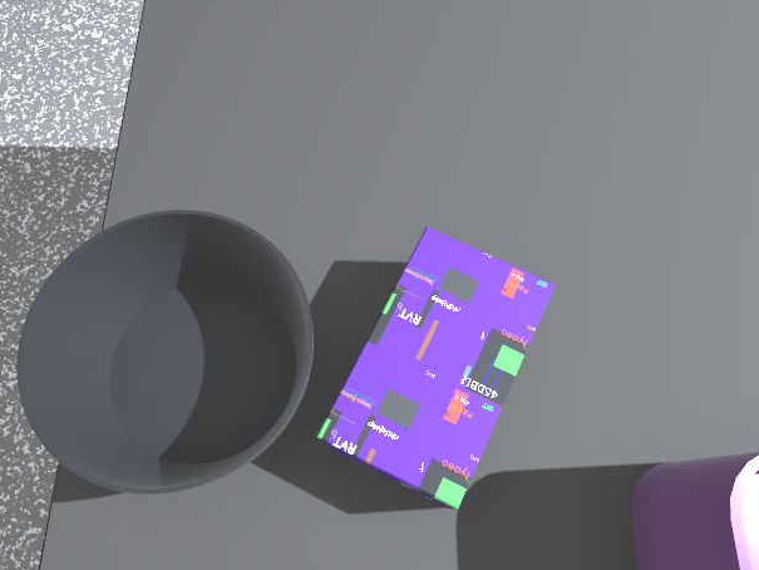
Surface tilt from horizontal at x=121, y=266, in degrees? 77
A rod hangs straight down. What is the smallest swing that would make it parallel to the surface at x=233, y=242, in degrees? 10
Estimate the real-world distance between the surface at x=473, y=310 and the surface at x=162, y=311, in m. 0.175
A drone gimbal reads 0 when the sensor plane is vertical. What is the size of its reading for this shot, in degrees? 70
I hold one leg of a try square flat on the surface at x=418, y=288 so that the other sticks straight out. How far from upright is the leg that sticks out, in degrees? 0
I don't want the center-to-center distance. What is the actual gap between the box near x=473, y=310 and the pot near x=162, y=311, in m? 0.014
